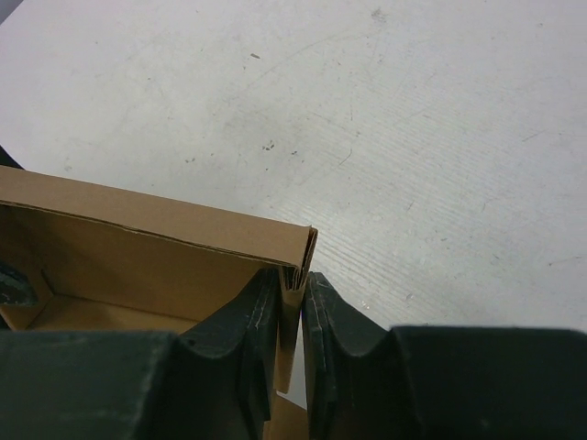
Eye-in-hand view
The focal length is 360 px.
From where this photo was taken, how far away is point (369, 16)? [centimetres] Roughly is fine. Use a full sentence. Point (369, 16) has a depth from the camera of 36 centimetres.
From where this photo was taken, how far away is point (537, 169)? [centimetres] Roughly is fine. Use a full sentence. Point (537, 169) has a depth from the camera of 27 centimetres.
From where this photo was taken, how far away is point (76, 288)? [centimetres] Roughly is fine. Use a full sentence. Point (76, 288) has a depth from the camera of 18 centimetres.
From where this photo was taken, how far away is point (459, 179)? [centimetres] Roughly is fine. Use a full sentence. Point (459, 179) has a depth from the camera of 28 centimetres.
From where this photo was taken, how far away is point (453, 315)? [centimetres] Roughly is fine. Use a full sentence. Point (453, 315) has a depth from the camera of 25 centimetres.
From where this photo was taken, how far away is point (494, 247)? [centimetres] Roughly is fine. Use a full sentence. Point (494, 247) has a depth from the camera of 26 centimetres.
